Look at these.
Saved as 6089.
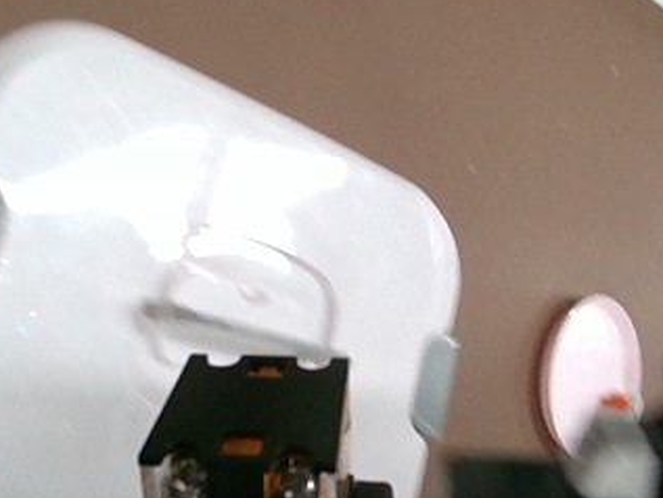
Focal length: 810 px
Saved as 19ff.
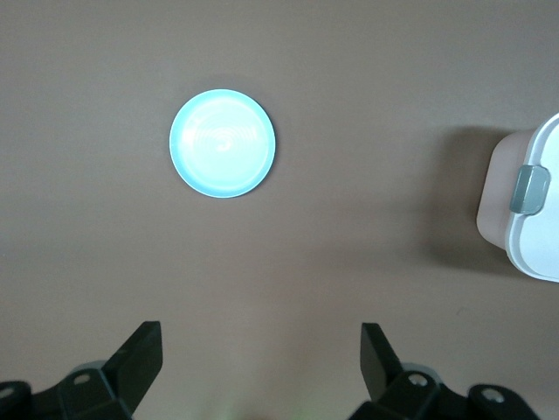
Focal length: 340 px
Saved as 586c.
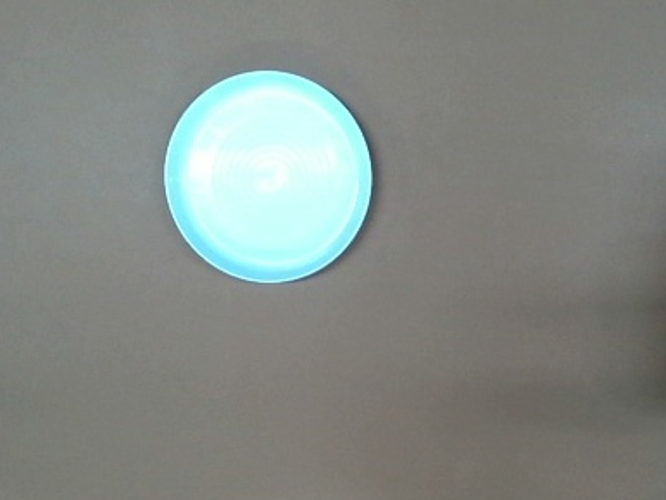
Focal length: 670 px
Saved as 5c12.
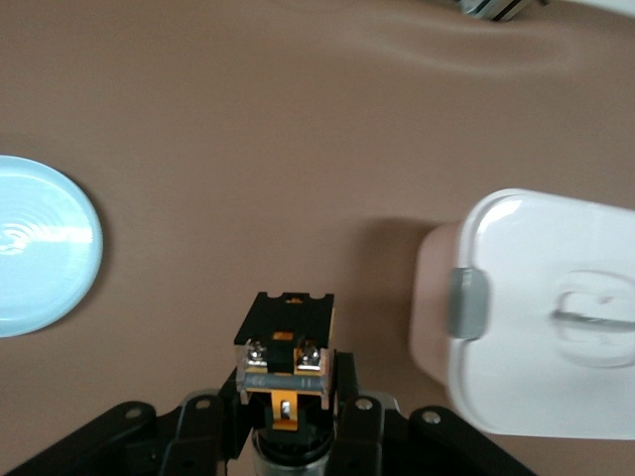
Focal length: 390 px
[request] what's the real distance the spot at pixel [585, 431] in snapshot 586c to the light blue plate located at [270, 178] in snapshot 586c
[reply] roughly 37.7 cm
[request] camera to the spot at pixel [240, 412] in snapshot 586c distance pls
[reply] Roughly 64.0 cm from the viewpoint.
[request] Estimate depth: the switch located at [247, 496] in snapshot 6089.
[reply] Roughly 11.5 cm from the viewpoint.
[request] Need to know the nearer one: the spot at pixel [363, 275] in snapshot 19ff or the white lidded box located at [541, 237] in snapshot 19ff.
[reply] The white lidded box located at [541, 237] in snapshot 19ff.
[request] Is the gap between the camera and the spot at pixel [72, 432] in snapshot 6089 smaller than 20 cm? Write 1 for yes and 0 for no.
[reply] 0
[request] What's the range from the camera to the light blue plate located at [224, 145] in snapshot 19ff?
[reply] The light blue plate located at [224, 145] in snapshot 19ff sits about 59.8 cm away.
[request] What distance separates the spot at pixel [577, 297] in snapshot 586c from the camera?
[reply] Somewhere near 59.8 cm.
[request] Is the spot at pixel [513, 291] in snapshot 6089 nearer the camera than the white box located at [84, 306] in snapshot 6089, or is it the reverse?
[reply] Should be the white box located at [84, 306] in snapshot 6089.
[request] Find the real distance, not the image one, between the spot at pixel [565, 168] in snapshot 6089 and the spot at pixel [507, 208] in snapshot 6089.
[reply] About 11.6 cm, straight-line.
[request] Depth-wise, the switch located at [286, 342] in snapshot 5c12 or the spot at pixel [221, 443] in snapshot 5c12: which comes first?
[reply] That would be the spot at pixel [221, 443] in snapshot 5c12.
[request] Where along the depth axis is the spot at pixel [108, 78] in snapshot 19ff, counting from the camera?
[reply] Somewhere near 59.2 cm.
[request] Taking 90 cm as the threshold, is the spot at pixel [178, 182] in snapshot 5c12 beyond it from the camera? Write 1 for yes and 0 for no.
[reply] 0
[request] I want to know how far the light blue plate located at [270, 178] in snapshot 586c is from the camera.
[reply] Roughly 61.8 cm.
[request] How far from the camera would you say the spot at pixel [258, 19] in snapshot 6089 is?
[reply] It's about 61.1 cm away.
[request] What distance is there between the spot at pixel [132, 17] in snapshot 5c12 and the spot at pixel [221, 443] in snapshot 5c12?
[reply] Just about 50.9 cm.
